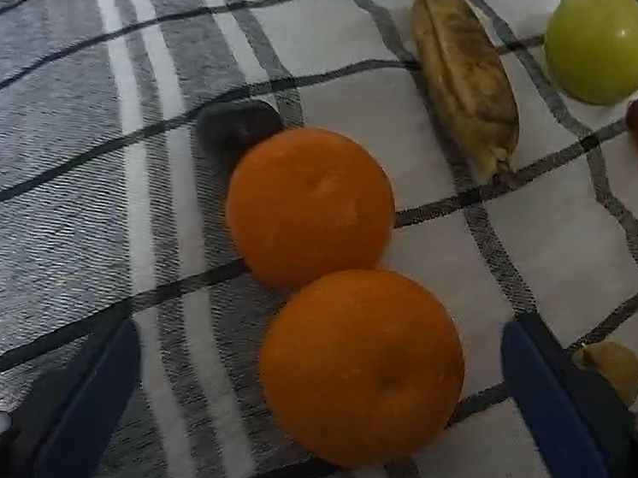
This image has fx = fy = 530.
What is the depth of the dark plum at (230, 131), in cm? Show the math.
True size ≈ 2.5 cm
Endpoints: (205, 155), (263, 101)
Size in pixels = √((263 − 205)² + (155 − 101)²) = 79 px
Depth = focal length × true size / size in pixels = 530 × 2.5 / 79 = 16.8 cm
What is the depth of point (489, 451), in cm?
12.6
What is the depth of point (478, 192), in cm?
17.3
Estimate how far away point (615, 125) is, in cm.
19.2
